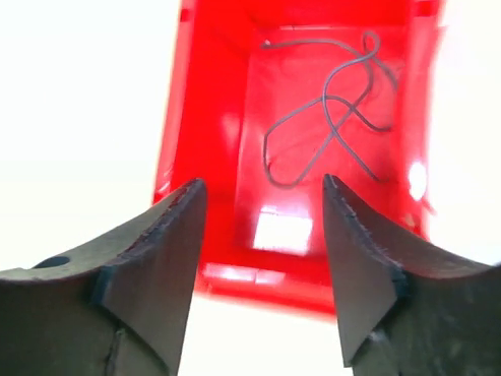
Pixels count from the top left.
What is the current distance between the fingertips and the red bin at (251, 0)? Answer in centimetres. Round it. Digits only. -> 13
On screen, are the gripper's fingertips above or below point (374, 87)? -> below
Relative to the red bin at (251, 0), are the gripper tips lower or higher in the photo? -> lower
